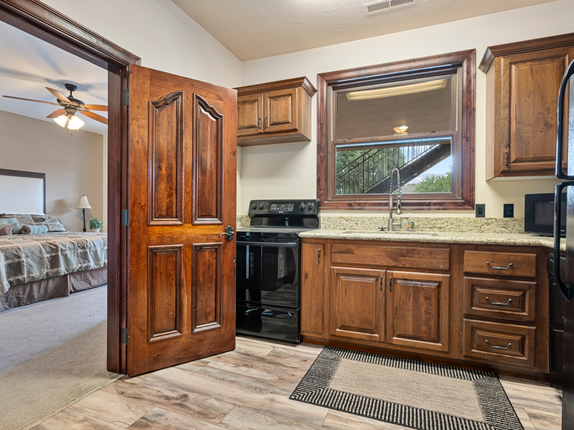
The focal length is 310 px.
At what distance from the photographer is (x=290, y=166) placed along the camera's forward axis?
3287 millimetres

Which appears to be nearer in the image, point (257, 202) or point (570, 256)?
point (570, 256)

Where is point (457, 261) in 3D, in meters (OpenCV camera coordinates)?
(1.17, 0.32, 2.14)

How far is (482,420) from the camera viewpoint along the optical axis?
1597mm

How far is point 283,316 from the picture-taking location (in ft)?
8.48

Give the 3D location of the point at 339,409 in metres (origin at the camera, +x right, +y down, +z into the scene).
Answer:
(0.29, 1.06, 1.70)

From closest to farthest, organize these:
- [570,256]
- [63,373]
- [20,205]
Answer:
1. [570,256]
2. [63,373]
3. [20,205]

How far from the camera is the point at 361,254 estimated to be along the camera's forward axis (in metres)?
2.36

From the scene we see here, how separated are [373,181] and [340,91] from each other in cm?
98

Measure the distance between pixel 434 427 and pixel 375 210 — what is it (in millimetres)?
1784

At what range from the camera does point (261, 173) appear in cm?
343

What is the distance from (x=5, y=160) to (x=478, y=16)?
724 cm

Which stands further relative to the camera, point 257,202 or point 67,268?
point 67,268

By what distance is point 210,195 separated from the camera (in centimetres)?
236

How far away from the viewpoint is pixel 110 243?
2065mm

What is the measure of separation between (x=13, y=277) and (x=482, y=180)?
4.91 metres

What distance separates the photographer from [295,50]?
325 centimetres

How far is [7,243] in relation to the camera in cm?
365

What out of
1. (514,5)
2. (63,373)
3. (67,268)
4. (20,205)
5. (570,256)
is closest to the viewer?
(570,256)

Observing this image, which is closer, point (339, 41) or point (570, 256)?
point (570, 256)

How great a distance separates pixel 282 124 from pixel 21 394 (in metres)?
2.68

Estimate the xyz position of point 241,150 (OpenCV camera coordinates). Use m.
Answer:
(-0.51, -0.73, 3.52)

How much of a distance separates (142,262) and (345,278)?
1.46 m
